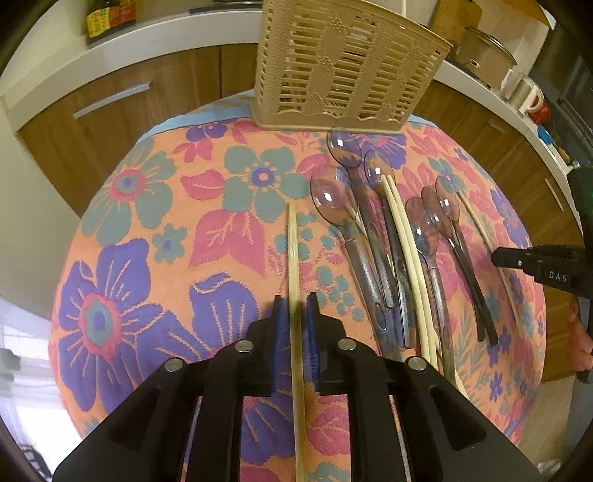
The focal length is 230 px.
The distance between the camera and the pale wooden chopstick near (x=292, y=252) comes out to 14.7 cm.
The estimated depth of the spot at (x=307, y=406) from the camera is 10.9 cm.
Relative to the camera, the spot at (x=343, y=103) is deeper than the beige slatted utensil basket near (x=348, y=67) by 3.8 cm.
The spot at (x=248, y=60) lies at roughly 24.4 cm from the camera.
The distance from the camera to the spot at (x=308, y=383) is 11.5 cm.
The spot at (x=343, y=103) and the spot at (x=308, y=383) sit about 23.5 cm from each other.
Comparing how far the spot at (x=290, y=188) and the spot at (x=239, y=238) are from the camera, the nearer is the spot at (x=239, y=238).
